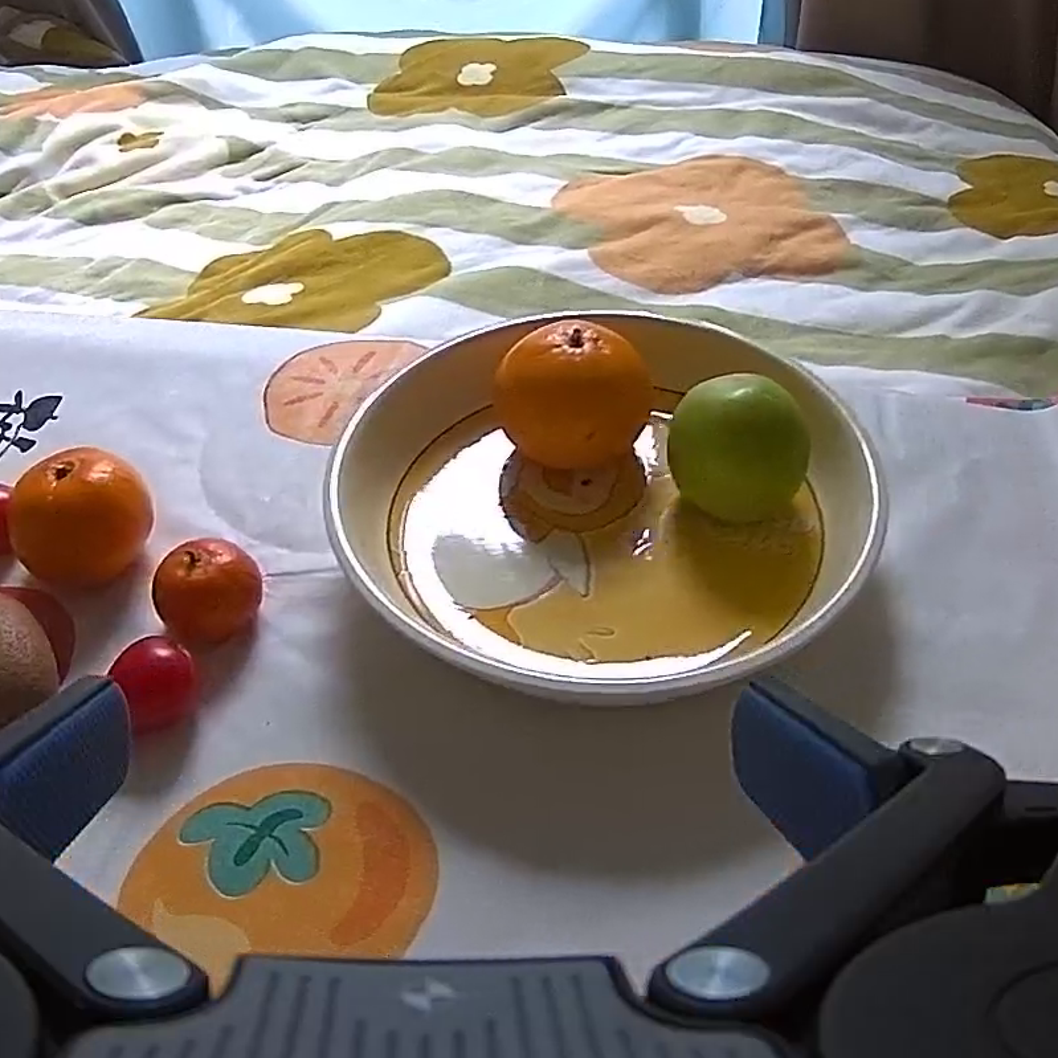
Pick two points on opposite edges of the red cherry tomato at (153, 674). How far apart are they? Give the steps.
True size ≈ 2.9 cm
Opposite edges: (137, 640), (175, 720)
Apparent size = √((175 - 137)² + (720 - 640)²) = 89 px
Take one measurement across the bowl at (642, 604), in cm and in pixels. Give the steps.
True size ≈ 19.5 cm
Opposite edges: (326, 508), (886, 508)
Apparent size = 886 - 326 = 560 px
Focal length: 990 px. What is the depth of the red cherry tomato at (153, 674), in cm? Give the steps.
Depth = focal length · true size / apparent size = 990 · 2.9 / 89 = 32.3 cm
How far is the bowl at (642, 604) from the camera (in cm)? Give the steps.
Depth = focal length · true size / apparent size = 990 · 19.5 / 560 = 34.5 cm
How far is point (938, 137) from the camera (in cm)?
101.6
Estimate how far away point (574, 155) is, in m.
1.04
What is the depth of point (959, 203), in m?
0.90
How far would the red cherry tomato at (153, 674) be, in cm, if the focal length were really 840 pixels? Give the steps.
Depth = focal length · true size / apparent size = 840 · 2.9 / 89 = 27.4 cm
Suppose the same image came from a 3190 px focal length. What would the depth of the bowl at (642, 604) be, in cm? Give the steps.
Depth = focal length · true size / apparent size = 3190 · 19.5 / 560 = 111.1 cm
